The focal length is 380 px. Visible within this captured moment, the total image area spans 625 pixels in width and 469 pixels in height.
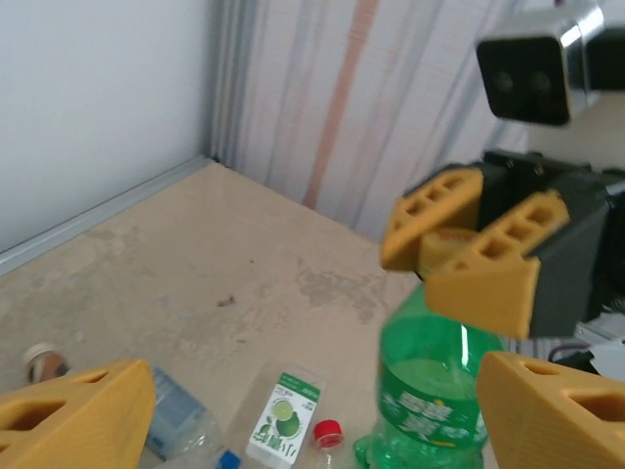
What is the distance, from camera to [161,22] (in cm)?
69.1

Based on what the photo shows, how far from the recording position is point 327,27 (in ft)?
2.31

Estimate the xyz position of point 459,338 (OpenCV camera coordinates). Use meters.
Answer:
(0.069, 0.049, 0.174)

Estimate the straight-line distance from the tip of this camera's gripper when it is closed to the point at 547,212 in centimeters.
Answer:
11.5

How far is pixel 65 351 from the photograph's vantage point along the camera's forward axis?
0.47m

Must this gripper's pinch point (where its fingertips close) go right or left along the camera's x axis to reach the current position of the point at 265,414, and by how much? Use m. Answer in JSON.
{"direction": "left", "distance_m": 0.049}

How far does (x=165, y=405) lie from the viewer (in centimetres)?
39.1

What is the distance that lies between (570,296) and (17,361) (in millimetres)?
549

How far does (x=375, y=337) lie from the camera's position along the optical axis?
597 millimetres

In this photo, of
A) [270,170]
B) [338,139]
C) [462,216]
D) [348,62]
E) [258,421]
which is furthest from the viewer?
[270,170]

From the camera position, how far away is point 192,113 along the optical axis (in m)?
0.89

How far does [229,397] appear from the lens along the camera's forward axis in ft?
1.54

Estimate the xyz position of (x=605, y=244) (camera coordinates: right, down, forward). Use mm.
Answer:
(123, 5, 155)

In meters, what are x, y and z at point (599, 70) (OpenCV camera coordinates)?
(0.110, -0.061, 0.142)

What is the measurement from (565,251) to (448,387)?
77mm

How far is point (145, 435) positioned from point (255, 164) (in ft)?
2.83

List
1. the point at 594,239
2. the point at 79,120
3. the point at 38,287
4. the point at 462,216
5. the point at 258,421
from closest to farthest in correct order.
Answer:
the point at 594,239 → the point at 462,216 → the point at 258,421 → the point at 38,287 → the point at 79,120

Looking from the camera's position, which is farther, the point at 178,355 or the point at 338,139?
the point at 338,139

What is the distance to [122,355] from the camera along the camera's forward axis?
478mm

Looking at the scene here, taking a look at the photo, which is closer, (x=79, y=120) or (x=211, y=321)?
(x=211, y=321)

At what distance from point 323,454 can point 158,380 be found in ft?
0.67

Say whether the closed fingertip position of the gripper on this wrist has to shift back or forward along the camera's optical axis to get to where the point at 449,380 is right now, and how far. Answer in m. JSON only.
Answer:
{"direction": "forward", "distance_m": 0.077}

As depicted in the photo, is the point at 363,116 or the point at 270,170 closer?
the point at 363,116

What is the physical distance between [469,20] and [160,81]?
22.60 inches

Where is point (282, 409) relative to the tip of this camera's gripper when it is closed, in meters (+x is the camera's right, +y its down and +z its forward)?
(-0.030, 0.168, 0.337)

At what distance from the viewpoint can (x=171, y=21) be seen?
70.9cm

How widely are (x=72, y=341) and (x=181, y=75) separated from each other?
1.861 feet
